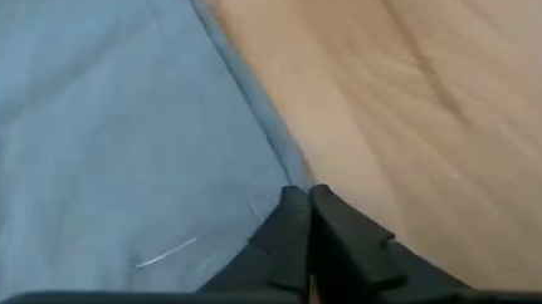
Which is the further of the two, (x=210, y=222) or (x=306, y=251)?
(x=210, y=222)

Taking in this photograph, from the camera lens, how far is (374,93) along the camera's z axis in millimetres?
108

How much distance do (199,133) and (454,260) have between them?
7.8cm

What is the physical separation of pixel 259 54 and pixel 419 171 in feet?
0.194

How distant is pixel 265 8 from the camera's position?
13.1 centimetres

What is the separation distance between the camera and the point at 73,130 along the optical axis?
14.1 cm

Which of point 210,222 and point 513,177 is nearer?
point 513,177

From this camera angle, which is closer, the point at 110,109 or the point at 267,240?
the point at 267,240

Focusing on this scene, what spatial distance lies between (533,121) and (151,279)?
0.354 ft

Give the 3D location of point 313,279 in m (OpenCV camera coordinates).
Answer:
(0.010, 0.031, 0.098)

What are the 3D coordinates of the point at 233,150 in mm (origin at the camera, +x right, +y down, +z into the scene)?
(-11, -1, 121)

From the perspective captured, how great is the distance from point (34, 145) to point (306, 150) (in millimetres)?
100

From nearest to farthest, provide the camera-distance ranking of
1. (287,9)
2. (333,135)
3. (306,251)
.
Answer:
(306,251)
(333,135)
(287,9)

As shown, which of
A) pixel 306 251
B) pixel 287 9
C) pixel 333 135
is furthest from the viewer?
pixel 287 9

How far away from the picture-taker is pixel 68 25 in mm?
156

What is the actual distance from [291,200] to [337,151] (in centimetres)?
1.9

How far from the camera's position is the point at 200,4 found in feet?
0.460

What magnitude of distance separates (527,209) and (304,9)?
0.082 m

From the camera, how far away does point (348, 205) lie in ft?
0.312

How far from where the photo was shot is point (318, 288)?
0.095m

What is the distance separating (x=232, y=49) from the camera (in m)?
0.129

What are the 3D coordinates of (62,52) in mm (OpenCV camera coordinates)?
(-79, -38, 153)

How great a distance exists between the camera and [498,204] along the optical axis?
0.089 m
